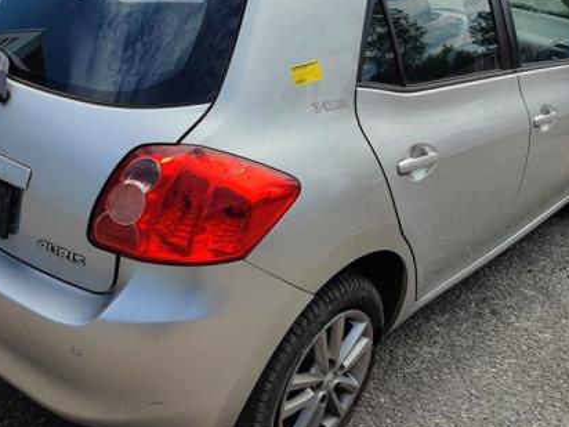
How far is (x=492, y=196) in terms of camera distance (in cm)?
293

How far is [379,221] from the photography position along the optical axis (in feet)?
7.34

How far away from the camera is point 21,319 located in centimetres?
192

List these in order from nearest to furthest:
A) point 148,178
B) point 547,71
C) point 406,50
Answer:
point 148,178 < point 406,50 < point 547,71

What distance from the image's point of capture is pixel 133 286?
1.81 m

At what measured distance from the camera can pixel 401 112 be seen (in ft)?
7.77

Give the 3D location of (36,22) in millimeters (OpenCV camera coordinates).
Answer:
(-763, -587, 2174)

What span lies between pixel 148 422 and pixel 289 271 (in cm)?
55

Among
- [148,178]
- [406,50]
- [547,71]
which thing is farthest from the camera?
[547,71]

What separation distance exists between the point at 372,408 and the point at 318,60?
4.45 ft

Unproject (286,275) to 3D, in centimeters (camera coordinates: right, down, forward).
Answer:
(1, 17, 195)

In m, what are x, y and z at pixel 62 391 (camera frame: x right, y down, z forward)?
(-0.59, 0.48, 1.94)

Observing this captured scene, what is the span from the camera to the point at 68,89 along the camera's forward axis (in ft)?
6.46

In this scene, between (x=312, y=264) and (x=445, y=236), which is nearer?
(x=312, y=264)

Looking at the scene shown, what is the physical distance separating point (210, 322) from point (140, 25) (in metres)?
0.85

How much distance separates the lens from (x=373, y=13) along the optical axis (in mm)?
2314

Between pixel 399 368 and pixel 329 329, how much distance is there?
817 millimetres

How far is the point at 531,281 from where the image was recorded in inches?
147

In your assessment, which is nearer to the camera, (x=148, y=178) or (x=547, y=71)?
(x=148, y=178)

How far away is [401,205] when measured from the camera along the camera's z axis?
7.67 feet

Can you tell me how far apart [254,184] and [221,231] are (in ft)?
0.49

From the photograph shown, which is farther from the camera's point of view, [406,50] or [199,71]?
[406,50]

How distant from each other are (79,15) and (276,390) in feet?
4.07
